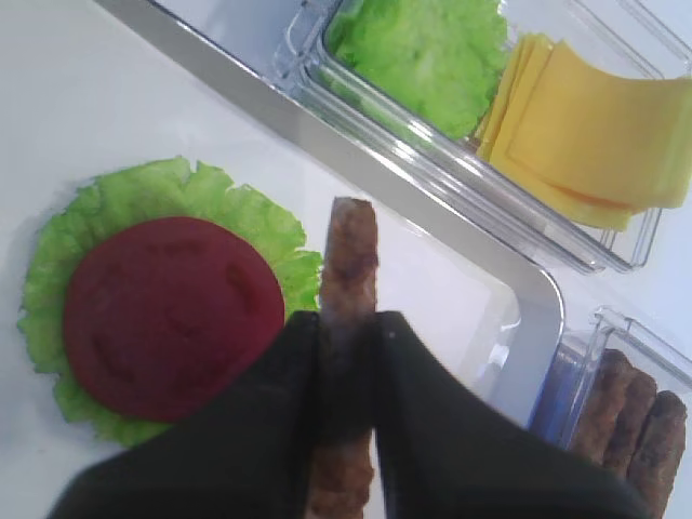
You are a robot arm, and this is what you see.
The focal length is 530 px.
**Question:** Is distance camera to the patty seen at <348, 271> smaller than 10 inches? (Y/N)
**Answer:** Y

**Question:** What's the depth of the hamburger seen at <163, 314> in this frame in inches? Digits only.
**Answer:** 8.3

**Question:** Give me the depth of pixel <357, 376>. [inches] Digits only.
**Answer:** 4.3

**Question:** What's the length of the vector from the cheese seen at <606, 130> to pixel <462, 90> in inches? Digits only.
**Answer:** 3.3

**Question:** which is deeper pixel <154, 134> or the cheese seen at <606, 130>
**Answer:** cheese seen at <606, 130>

